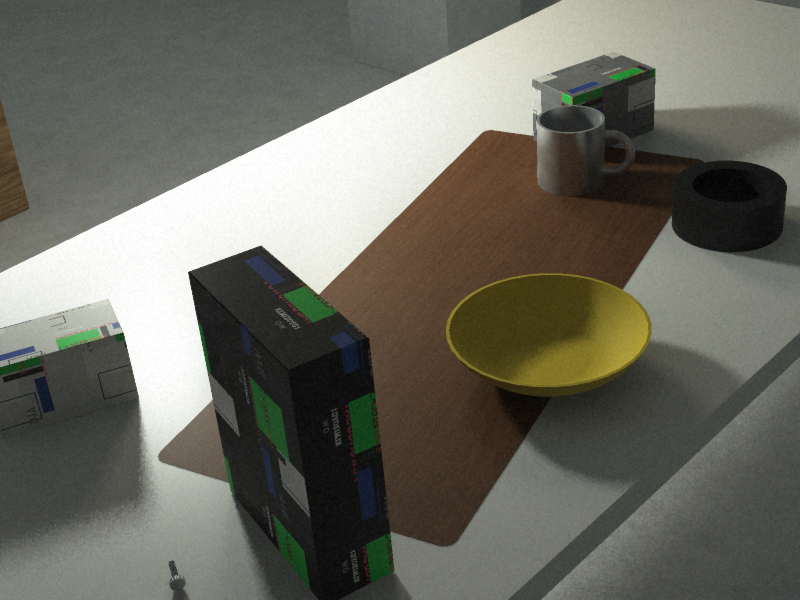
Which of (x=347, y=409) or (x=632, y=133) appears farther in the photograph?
(x=632, y=133)

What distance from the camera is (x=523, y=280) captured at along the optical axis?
119.7cm

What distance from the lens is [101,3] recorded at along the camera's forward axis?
14.212ft

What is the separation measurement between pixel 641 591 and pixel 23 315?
1.027 m

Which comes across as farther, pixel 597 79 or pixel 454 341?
pixel 597 79

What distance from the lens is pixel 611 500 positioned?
982mm

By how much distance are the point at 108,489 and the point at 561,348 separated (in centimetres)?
42.4

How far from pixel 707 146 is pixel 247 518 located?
0.784 meters

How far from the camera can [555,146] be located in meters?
1.386

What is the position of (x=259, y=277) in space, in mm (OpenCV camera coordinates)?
(-101, -16, 896)

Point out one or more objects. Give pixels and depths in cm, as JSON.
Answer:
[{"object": "bowl", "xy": [548, 333], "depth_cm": 117.7}]

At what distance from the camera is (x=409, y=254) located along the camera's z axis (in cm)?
133.0

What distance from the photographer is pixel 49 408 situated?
111.4cm

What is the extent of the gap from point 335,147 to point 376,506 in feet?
2.499

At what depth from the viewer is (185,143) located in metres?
3.338

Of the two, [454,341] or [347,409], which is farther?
[454,341]

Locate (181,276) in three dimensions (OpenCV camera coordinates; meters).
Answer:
(-0.233, -0.025, 1.329)

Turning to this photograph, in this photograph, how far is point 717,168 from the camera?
1.339m
